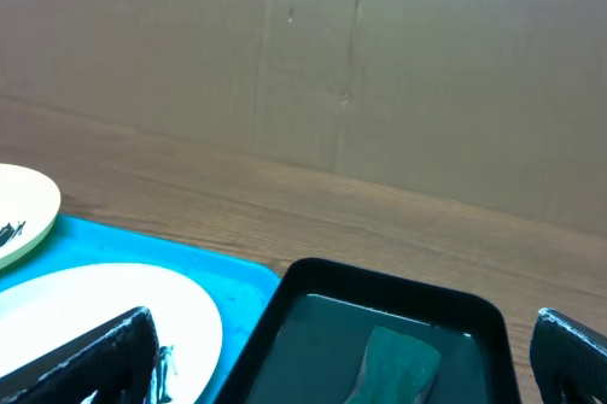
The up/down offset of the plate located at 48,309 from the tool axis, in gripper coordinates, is 14.8 cm down.
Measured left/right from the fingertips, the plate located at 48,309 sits 23.5 cm to the left.
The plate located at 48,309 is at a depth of 31.0 cm.
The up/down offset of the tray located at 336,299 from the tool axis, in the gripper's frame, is 17.9 cm down.
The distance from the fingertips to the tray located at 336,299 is 28.2 cm.
